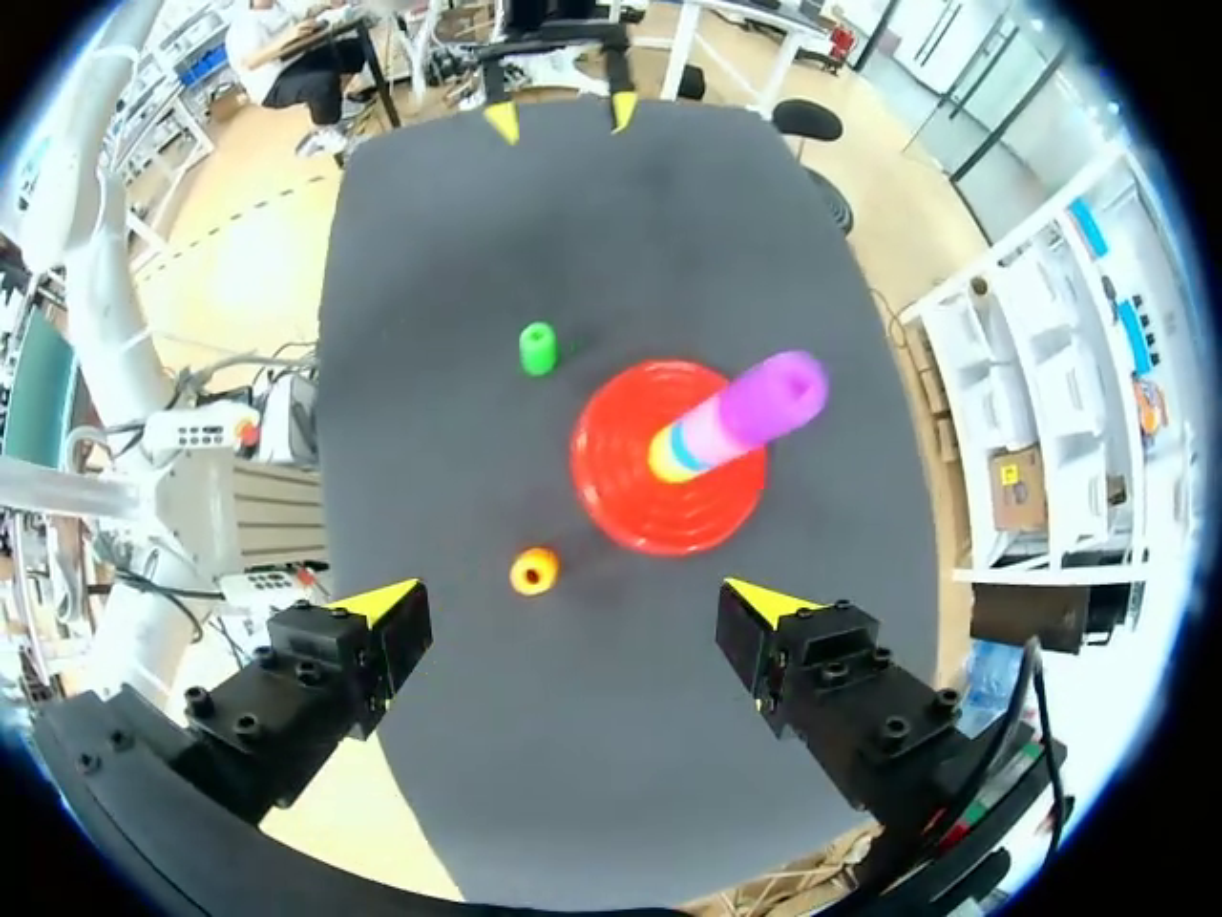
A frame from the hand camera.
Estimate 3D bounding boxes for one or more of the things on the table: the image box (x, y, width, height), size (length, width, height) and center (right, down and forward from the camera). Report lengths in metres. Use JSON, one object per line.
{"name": "orange ring", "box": [510, 546, 49, 50], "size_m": [0.035, 0.029, 0.054], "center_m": [-0.057, 0.087, 0.304]}
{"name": "green cylinder", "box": [519, 321, 40, 55], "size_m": [0.030, 0.028, 0.052], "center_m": [-0.059, -0.089, 0.330]}

